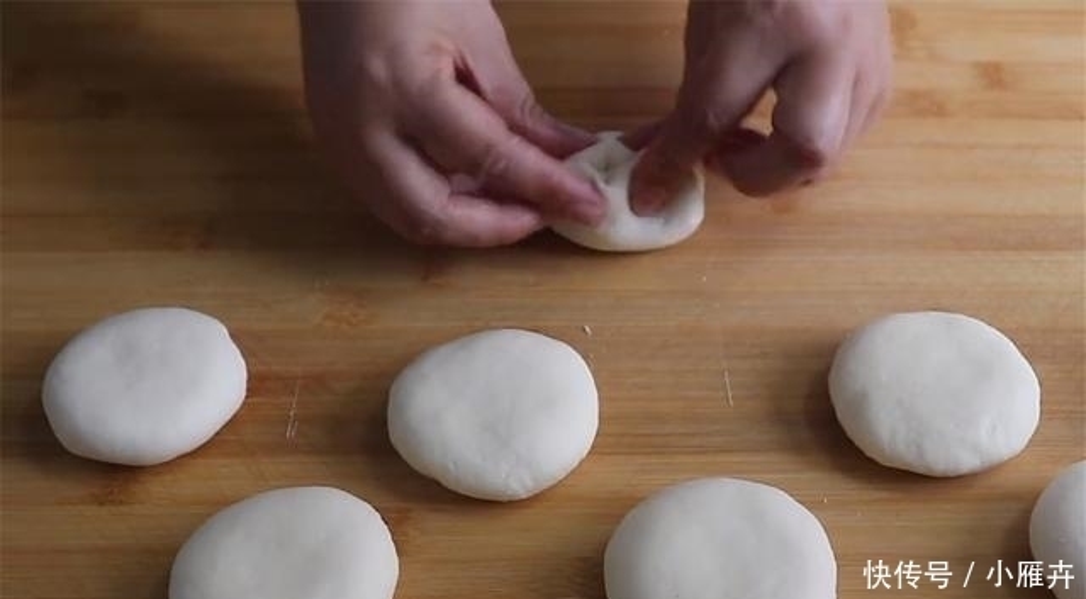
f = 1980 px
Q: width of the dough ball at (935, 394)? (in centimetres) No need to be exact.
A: ~7 cm
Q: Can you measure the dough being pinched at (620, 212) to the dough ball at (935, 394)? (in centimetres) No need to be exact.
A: ~13 cm
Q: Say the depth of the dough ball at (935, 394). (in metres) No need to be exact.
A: ~0.67 m
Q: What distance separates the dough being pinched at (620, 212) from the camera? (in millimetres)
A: ~707 mm
